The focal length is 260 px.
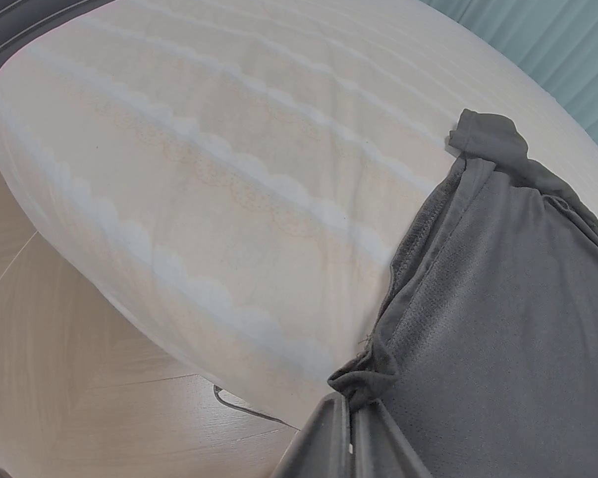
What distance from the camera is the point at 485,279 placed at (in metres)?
0.13

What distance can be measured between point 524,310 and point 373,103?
222 millimetres

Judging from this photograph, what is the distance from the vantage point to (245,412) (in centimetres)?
43.0

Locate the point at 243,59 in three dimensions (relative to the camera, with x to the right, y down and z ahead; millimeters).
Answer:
(-59, -170, 222)

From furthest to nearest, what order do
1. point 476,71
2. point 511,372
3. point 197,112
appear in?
1. point 476,71
2. point 197,112
3. point 511,372

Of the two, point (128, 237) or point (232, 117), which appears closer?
point (128, 237)

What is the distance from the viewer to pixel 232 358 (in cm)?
12.4

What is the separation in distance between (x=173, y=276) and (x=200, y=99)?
0.14 m

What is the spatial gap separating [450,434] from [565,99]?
72.22 inches

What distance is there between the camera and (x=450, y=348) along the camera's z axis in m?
0.11

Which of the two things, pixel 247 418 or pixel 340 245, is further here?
pixel 247 418

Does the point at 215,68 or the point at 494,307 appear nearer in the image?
the point at 494,307

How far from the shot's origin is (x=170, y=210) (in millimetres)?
138

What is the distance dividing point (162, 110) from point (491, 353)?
0.887 ft

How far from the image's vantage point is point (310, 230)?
0.478 feet

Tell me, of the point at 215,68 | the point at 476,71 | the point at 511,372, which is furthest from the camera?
the point at 476,71

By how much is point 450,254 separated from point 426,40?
1.739ft

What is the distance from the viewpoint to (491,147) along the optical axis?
0.19 m

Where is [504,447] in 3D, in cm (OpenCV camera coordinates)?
(11.9, 12.6, 9.2)

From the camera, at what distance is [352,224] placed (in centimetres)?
15.2

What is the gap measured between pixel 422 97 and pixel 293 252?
0.26 meters

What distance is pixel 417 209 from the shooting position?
0.552 ft

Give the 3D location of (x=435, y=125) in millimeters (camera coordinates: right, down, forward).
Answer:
(137, -123, 234)
